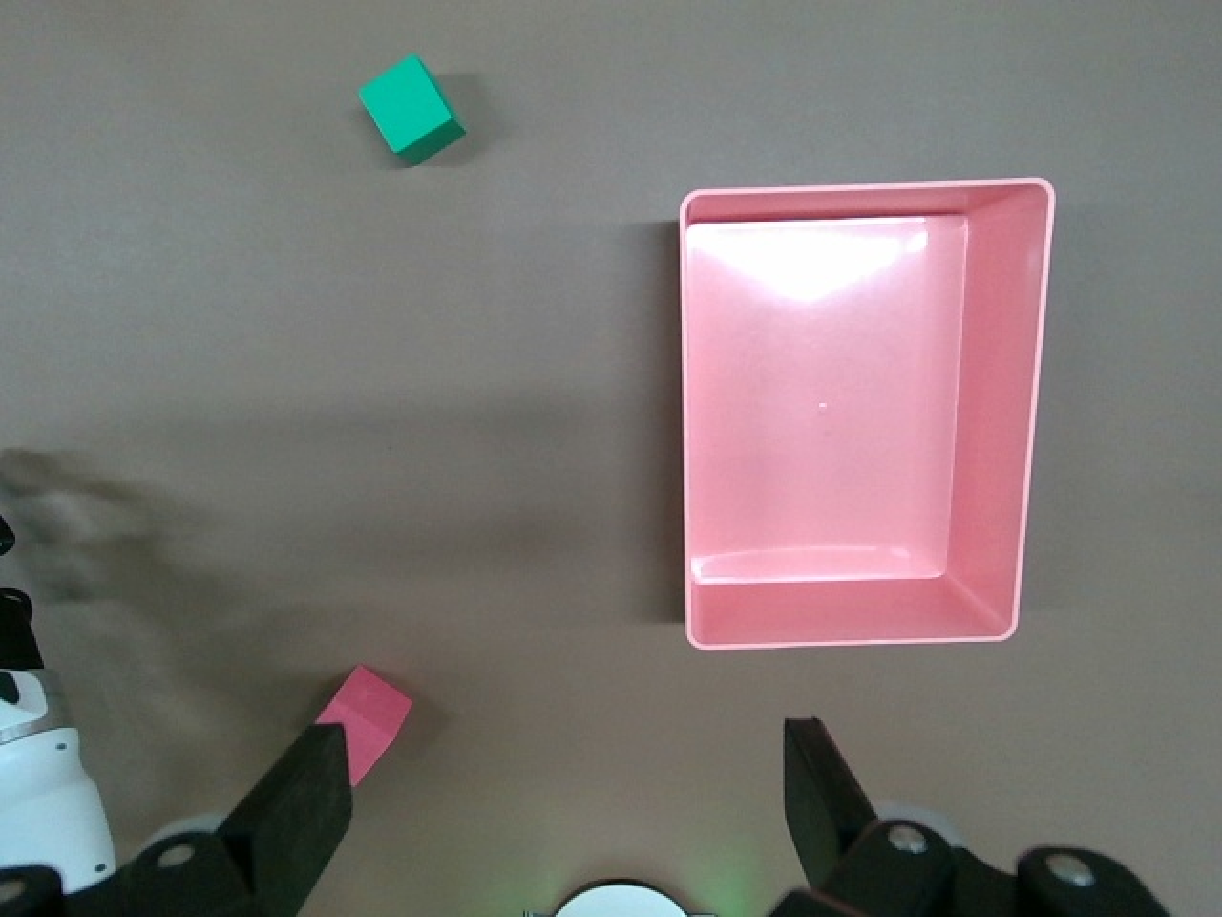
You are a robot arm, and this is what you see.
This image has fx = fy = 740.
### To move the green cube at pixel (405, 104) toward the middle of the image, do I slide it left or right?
Right.

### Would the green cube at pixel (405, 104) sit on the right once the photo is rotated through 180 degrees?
Yes.

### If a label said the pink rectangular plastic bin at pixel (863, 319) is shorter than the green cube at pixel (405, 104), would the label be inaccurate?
Yes.

